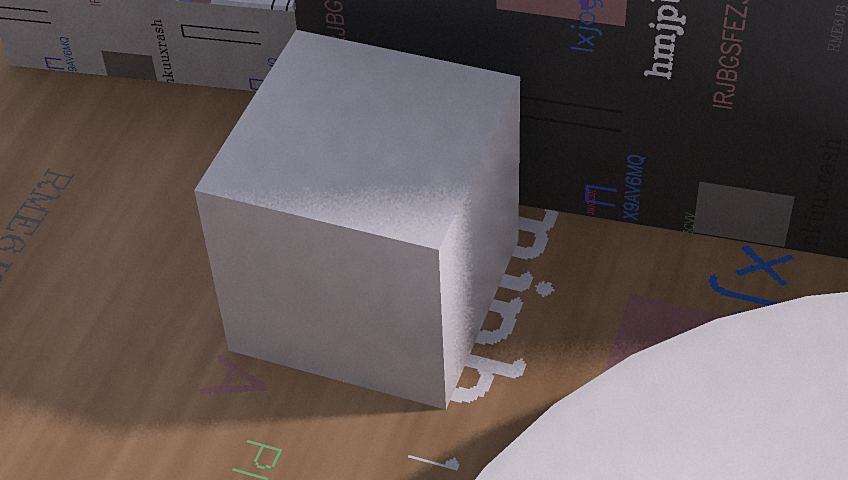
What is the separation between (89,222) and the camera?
1.178ft

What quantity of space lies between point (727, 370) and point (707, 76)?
61mm

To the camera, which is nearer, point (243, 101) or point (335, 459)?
point (335, 459)

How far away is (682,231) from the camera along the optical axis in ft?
1.145

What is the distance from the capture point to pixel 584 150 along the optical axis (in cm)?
33.8

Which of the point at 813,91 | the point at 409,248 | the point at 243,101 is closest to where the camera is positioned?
the point at 409,248

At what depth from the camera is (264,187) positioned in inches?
11.58

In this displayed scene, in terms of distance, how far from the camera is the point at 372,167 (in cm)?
29.7

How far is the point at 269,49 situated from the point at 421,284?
0.108 metres

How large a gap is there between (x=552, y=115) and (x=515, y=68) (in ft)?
0.048

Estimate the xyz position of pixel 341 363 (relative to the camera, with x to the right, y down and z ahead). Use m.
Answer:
(-0.017, 0.026, 0.320)

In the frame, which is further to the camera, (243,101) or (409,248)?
(243,101)

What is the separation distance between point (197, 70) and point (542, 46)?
0.106 metres

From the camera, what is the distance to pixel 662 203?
0.344 metres

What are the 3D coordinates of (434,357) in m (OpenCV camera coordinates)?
(0.002, 0.024, 0.307)

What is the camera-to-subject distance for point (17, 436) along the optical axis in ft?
1.045

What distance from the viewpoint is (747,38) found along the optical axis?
304 millimetres

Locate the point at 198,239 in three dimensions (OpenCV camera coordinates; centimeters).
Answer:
(-5.3, 0.0, 35.4)

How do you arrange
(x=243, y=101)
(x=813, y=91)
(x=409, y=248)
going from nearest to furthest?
(x=409, y=248), (x=813, y=91), (x=243, y=101)

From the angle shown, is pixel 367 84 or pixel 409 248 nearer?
pixel 409 248

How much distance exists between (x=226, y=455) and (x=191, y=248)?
0.194 ft

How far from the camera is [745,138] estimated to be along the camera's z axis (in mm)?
323

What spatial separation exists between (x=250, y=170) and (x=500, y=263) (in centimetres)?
6.7
